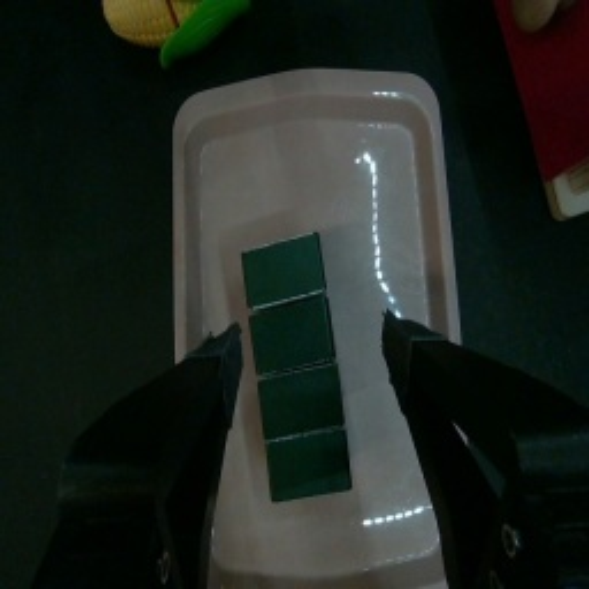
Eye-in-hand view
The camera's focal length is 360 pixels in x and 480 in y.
Query: How far does point 323,134 lie from the point of view of this shot? Roughly is fine.
Result: Around 0.22 m.
Query: Guess how far the pale pink tray at 314,139 is from the lens. Roughly is fine.
Result: About 0.22 m from the camera.
Query: Give me the range from the camera to point 263,486. Roughly is fine.
Result: I'd say 0.19 m.
Query: Please report the distance between the lens and point 159,258. Roughly is fine.
Result: Approximately 0.21 m.
Query: Estimate the camera's range to the yellow-green fruit at 173,19. Roughly is fine.
Result: It's 0.20 m away.
Query: Looking at this photo, what's the depth of point 343,56? Roughly is fine.
Result: Close to 0.22 m.
